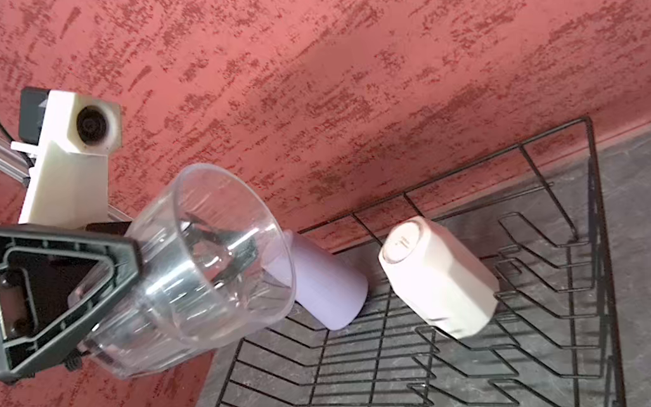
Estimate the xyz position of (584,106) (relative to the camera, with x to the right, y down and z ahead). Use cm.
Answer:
(28.7, -10.0, 45.5)

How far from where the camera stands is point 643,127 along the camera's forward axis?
433 mm

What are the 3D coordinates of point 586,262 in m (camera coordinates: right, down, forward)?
(0.255, 0.054, 0.393)

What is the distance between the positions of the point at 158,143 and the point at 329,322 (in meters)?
0.36

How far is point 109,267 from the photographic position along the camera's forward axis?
0.19 m

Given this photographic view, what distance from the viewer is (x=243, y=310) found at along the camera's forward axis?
0.658 feet

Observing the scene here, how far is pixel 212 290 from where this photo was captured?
183 mm

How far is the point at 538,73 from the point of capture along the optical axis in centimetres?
44.1

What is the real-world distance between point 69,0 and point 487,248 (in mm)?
549

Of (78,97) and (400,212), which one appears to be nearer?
(78,97)

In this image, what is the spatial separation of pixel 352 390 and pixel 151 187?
48.3 centimetres

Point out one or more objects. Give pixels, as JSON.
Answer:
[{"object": "clear glass", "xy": [224, 269]}]

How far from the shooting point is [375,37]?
18.06 inches

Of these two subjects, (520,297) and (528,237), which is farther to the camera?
(528,237)

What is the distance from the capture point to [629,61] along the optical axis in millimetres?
408

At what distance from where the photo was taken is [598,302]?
1.182ft

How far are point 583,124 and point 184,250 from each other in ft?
1.54

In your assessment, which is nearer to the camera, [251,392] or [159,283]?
[159,283]
